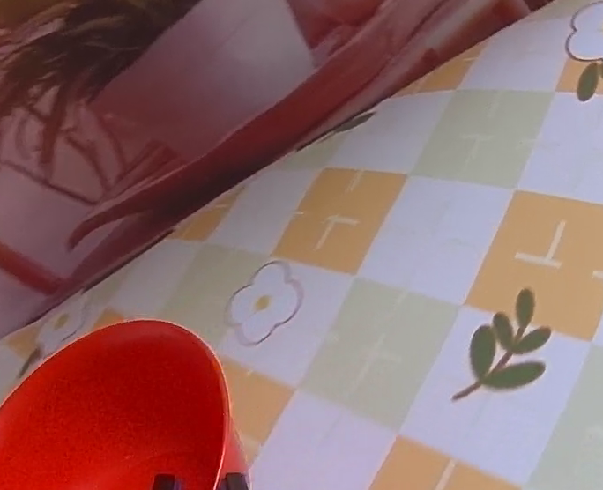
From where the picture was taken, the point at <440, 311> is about 26.1 centimetres away.
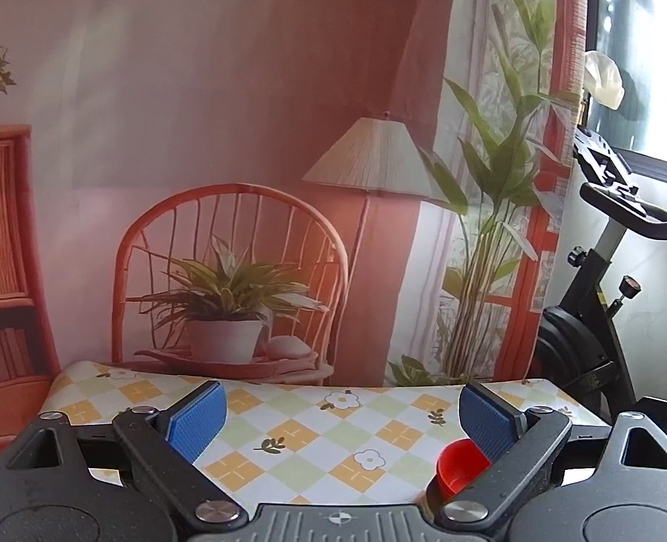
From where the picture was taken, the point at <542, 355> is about 101.7 centimetres away.
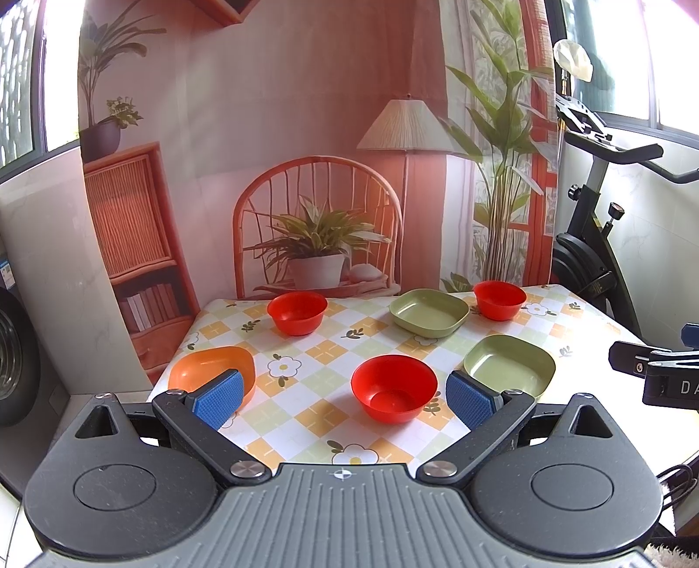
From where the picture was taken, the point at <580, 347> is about 51.4 centimetres away.
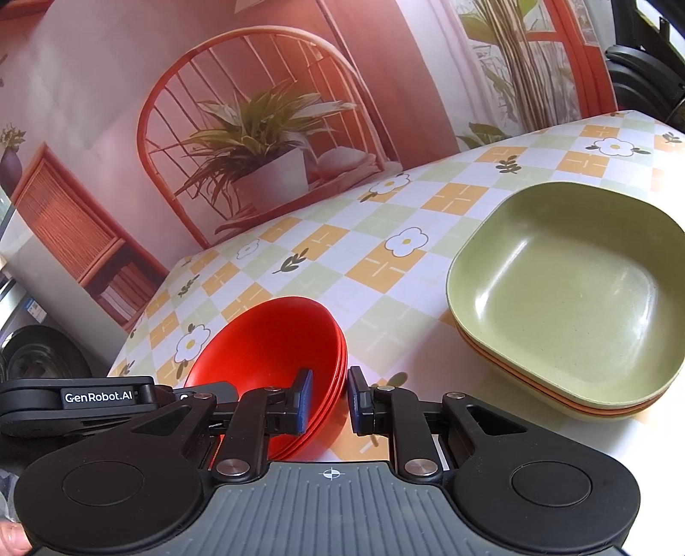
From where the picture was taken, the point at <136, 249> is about 60.9 centimetres away.
